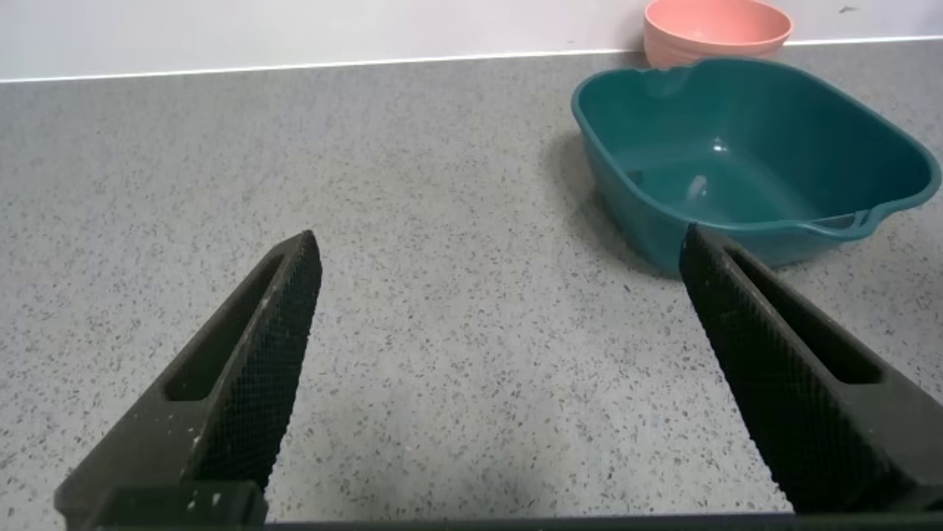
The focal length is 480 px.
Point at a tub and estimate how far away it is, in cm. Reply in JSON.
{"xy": [752, 162], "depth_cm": 42.3}
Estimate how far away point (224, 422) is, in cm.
7.1
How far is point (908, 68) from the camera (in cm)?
55.7
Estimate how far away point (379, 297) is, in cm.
33.4
